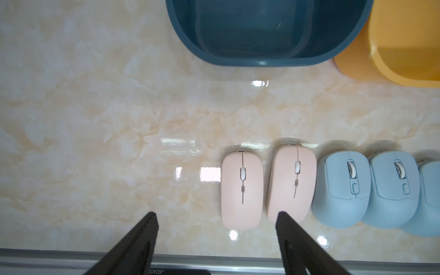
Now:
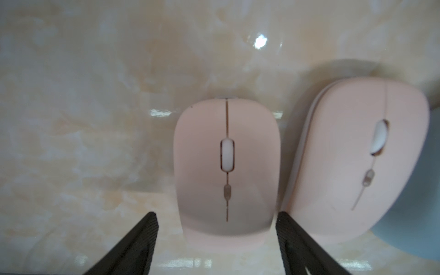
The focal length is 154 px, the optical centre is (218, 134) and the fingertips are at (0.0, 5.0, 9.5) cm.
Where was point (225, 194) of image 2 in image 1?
[242, 190]
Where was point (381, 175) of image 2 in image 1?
[301, 181]
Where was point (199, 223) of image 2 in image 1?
[230, 205]
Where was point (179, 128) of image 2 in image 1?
[223, 163]
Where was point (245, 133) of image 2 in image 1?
[249, 165]
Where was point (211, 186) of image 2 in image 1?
[236, 187]
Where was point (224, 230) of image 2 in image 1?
[241, 209]
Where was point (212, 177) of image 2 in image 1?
[236, 183]
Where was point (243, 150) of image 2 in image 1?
[249, 172]
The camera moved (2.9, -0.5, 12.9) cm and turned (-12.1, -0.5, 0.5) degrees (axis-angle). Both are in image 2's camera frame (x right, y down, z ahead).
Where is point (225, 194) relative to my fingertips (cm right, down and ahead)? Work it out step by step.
In image 1: (242, 190)
Lens distortion: small, but non-square pixels can throw off triangulation
Depth ≈ 8.2 cm
Right of the camera ≈ 0.4 cm
Down from the camera ≈ 3.0 cm
From the fingertips = (right, down, depth) - fingertips = (0.4, 3.0, 8.2) - (0.0, 5.0, 9.5) = (0.4, -2.0, -1.3) cm
Between the fingers? no
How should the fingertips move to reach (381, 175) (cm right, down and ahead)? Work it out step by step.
In image 1: (301, 181)
Lens distortion: small
Corrected for the turn = (301, 181) rotated by (12.1, 0.5, -0.5) degrees = (300, 147)
Disparity in x = 300 - 381 = -81 px
Pixels from centre = 300 - 218 = 82 px
Depth = (focal length * move right - pixels from centre * move ahead) / disparity = (154 * 2.9 - 82 * 12.9) / (-81) = (446.6 - 1057.8) / (-81) = -611.2 / (-81) = 7.5 cm
Right of the camera = (x - centre x) * depth / focal length = (381 - 218) * 7.5 / 154 = 7.9 cm
Down from the camera = (y - centre y) * depth / focal length = (175 - 134) * 7.5 / 154 = 2.0 cm
From the fingertips = (right, down, depth) - fingertips = (7.9, 2.0, 7.5) - (0.0, 5.0, 9.5) = (7.9, -3.0, -2.0) cm
Between the fingers? no
